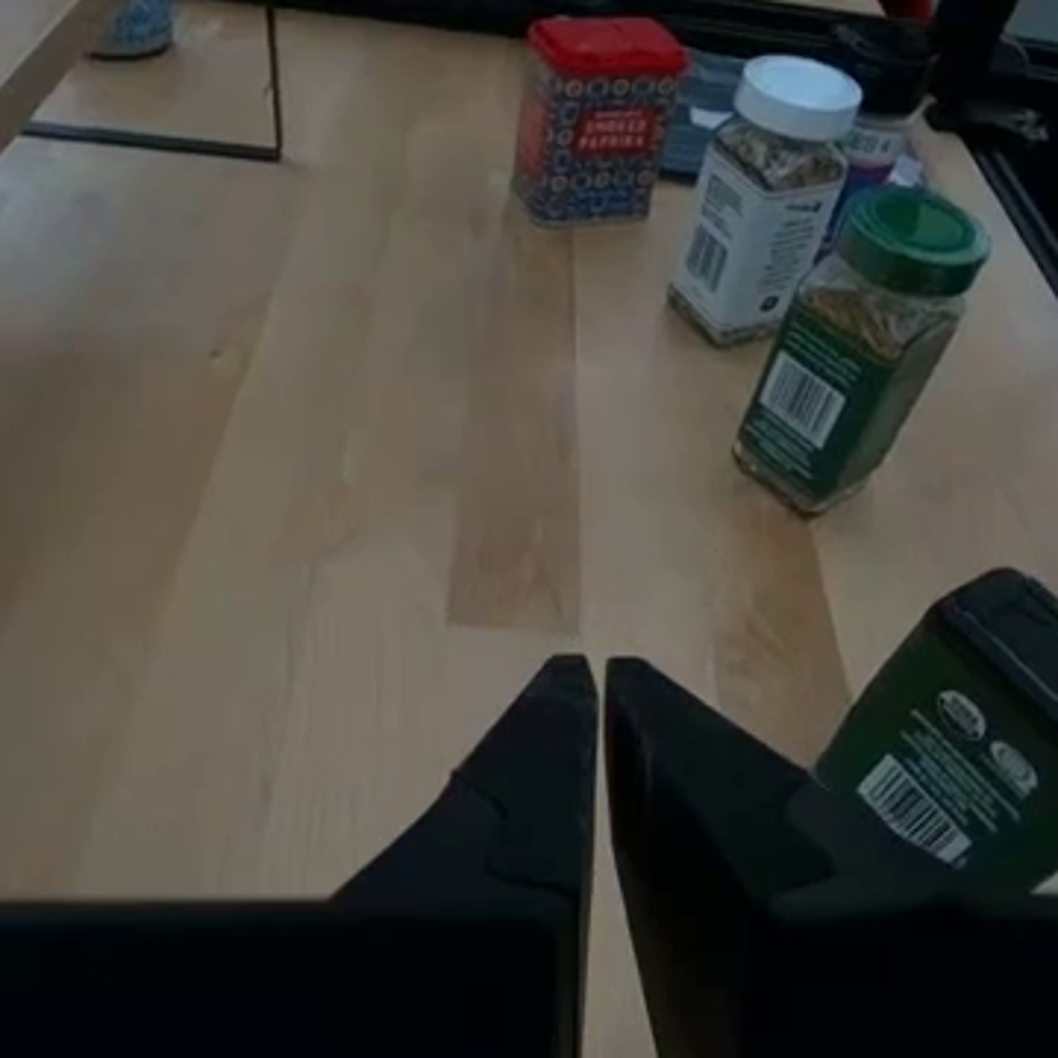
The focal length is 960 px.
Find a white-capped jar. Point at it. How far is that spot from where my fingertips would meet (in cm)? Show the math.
Where the fingertips would meet: at (604, 703), depth ≈ 11.0 cm
White-capped jar: at (774, 171), depth ≈ 35.7 cm
Ahead = object depth - fingertip depth = 35.7 - 11.0 = 24.7 cm
Right of the fingertips ≈ 8.7 cm
Down from the fingertips ≈ -15.6 cm
Straight-line distance = √(ahead² + right² + down²) = √(24.7² + 8.7² + (-15.6)²) = 30.5 cm
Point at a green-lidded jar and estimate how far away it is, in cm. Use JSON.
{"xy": [1015, 736], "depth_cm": 21.2}
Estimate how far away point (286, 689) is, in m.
0.279
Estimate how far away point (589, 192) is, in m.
0.458
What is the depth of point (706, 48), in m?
0.612
